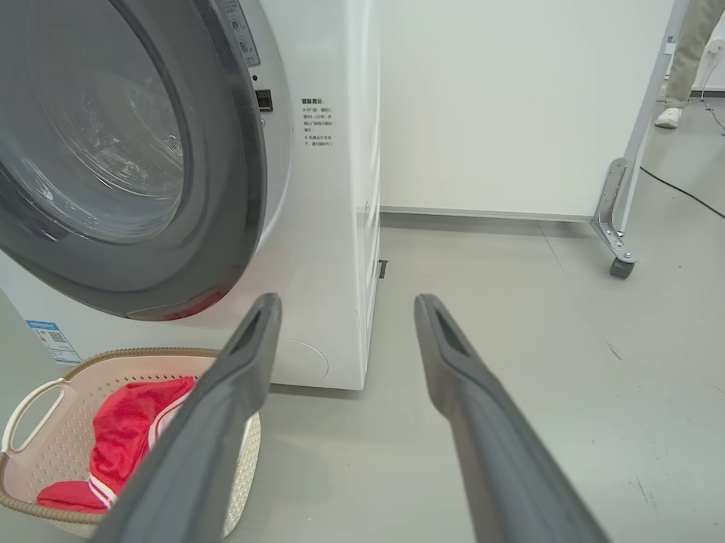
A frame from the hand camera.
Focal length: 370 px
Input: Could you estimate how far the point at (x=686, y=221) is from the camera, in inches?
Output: Depth: 39.1 in.
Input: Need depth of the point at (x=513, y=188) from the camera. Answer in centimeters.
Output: Maybe 90.8 cm.
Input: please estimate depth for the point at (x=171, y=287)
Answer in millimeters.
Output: Estimated at 379 mm.
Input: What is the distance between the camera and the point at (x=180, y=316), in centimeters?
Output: Depth: 40.1 cm.
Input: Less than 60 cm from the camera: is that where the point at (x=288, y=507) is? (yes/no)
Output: Yes.
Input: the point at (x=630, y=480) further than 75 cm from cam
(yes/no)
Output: No.
